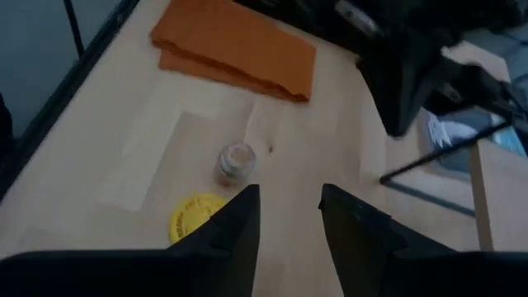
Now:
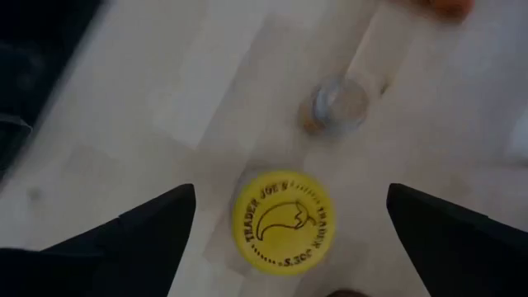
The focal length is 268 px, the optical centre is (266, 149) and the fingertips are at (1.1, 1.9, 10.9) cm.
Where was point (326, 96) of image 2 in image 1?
[225, 153]
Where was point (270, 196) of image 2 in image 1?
[191, 208]
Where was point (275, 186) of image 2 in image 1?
[193, 201]
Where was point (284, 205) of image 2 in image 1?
[199, 210]
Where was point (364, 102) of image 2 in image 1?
[250, 154]
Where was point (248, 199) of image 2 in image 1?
[178, 213]
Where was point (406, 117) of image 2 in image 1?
[289, 164]
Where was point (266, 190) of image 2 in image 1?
[188, 205]
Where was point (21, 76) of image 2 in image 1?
out of view
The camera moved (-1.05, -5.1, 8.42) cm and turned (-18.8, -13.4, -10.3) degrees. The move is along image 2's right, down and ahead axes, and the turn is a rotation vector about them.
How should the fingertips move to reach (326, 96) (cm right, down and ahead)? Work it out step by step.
Same point in image 1: (225, 153)
Lens distortion: small
Without the rotation = (225, 153) rotated by (18.8, 13.4, 10.3) degrees = (296, 61)
Parallax in y = 61 - 96 = -35 px
Pixels from centre = 61 - 149 = -88 px
Depth = (focal length * move down - pixels from centre * move ahead) / parallax = (268 * (-5.1) - (-88) * 8.42) / (-35) = (-1366.8 - (-740.96)) / (-35) = -625.84 / (-35) = 17.9 cm
Right of the camera = (x - centre x) * depth / focal length = (326 - 266) * 17.9 / 268 = 4.0 cm
Down from the camera = (y - centre y) * depth / focal length = (96 - 149) * 17.9 / 268 = -3.5 cm
From the fingertips = (right, down, depth) - fingertips = (4.0, -3.5, 17.9) - (1.1, 1.9, 10.9) = (2.9, -5.4, 7.0) cm
If I closed now, would that point be between the fingertips? no
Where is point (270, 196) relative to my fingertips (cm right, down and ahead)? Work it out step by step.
Same point in image 1: (191, 208)
Lens distortion: small
Without the rotation = (191, 208) rotated by (18.8, 13.4, 10.3) degrees = (255, 110)
Parallax in y = 110 - 196 = -86 px
Pixels from centre = 110 - 149 = -39 px
Depth = (focal length * move down - pixels from centre * move ahead) / parallax = (268 * (-5.1) - (-39) * 8.42) / (-86) = (-1366.8 - (-328.38)) / (-86) = -1038.42 / (-86) = 12.1 cm
Right of the camera = (x - centre x) * depth / focal length = (270 - 266) * 12.1 / 268 = 0.2 cm
Down from the camera = (y - centre y) * depth / focal length = (196 - 149) * 12.1 / 268 = 2.1 cm
From the fingertips = (right, down, depth) - fingertips = (0.2, 2.1, 12.1) - (1.1, 1.9, 10.9) = (-0.9, 0.2, 1.2) cm
If I closed now, would that point be between the fingertips? maybe
